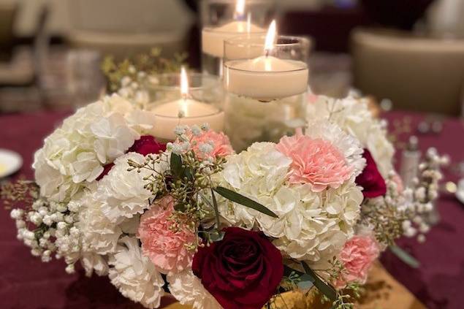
Prompt: Can you estimate how wide the glass cylinder vase located at (x=264, y=88) actually is in centimetres? Answer in JSON.
Response: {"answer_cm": 8.1}

Prompt: Tell me how wide the floating candle located at (x=266, y=74) is. Report lengths in centimetres. Answer in JSON.
Response: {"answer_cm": 7.7}

Prompt: What distance is the white hydrangea bloom located at (x=290, y=204) from the camera at in centimetres? Answer in JSON.
Response: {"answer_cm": 66.3}

